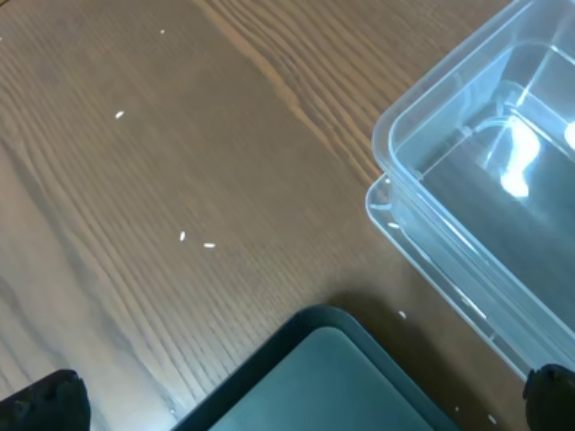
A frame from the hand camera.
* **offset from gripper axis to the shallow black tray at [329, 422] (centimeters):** right: 1.7, down: 16.3
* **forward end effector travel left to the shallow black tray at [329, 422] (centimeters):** 13.6
